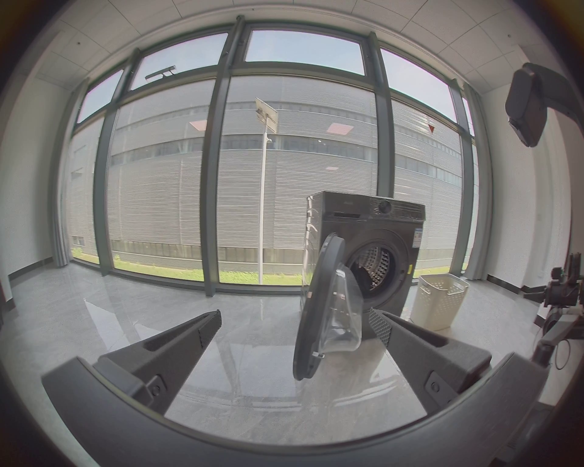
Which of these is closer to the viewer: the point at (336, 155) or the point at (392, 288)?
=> The point at (392, 288).
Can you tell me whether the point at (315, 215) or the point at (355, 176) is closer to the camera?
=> The point at (315, 215).
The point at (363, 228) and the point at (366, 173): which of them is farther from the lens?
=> The point at (366, 173).
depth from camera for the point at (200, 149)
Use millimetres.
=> Approximately 1090 millimetres.
